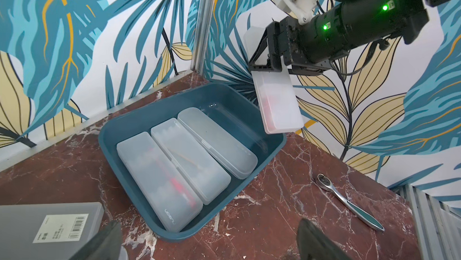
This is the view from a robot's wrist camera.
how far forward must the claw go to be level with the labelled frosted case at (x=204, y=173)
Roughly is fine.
23 cm
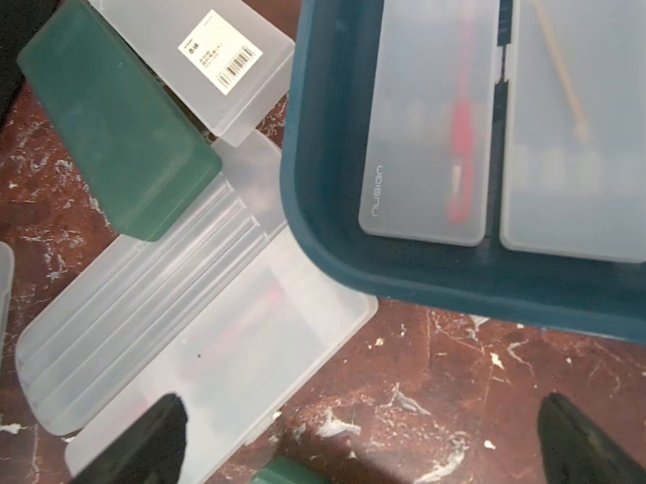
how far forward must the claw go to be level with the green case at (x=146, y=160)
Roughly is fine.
15 cm
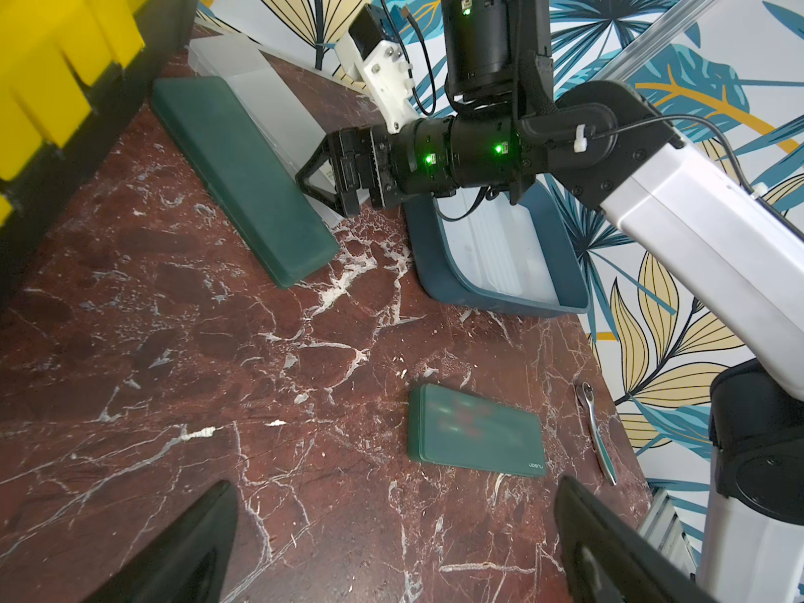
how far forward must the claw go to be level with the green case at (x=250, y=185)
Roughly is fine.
26 cm
